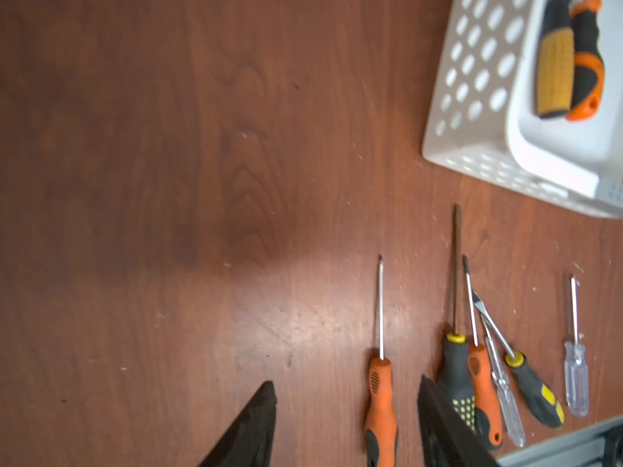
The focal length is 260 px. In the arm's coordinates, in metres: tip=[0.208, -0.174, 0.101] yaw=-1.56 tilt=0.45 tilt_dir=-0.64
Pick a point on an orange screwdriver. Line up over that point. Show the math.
Orange screwdriver: at (488, 422)
Going straight down, the gripper lands at: (308, 302)
Gap right in the image: about 0.145 m
Gap up in the image: about -0.104 m
Image right, in the arm's axes = (cos(yaw), sin(yaw)) = (cos(-1.56), sin(-1.56)) = (0.011, -1.000)
Image up, in the arm's axes = (-sin(yaw), cos(yaw)) = (1.000, 0.011)
Move = gap right * image right + gap up * image up = 0.145 * (0.011, -1.000) + (-0.104) * (1.000, 0.011) = (-0.102, -0.146) m
New position = tip + move = (0.208, -0.174) + (-0.102, -0.146) = (0.106, -0.320) m
Length of the move = sqrt((-0.102)^2 + (-0.146)^2) = 0.178 m
Lined up before the move (within 0.02 m)? 0.178 >= 0.02, so no
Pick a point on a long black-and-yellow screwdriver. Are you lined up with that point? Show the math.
Long black-and-yellow screwdriver: at (543, 404)
Going straight down, the gripper lands at: (308, 302)
Gap right in the image: about 0.211 m
Gap up in the image: about -0.105 m
Image right, in the arm's axes = (cos(yaw), sin(yaw)) = (cos(-1.56), sin(-1.56)) = (0.011, -1.000)
Image up, in the arm's axes = (-sin(yaw), cos(yaw)) = (1.000, 0.011)
Move = gap right * image right + gap up * image up = 0.211 * (0.011, -1.000) + (-0.105) * (1.000, 0.011) = (-0.103, -0.212) m
New position = tip + move = (0.208, -0.174) + (-0.103, -0.212) = (0.105, -0.386) m
Length of the move = sqrt((-0.103)^2 + (-0.212)^2) = 0.236 m
Lined up (within 0.02 m)? 0.236 >= 0.02, so no
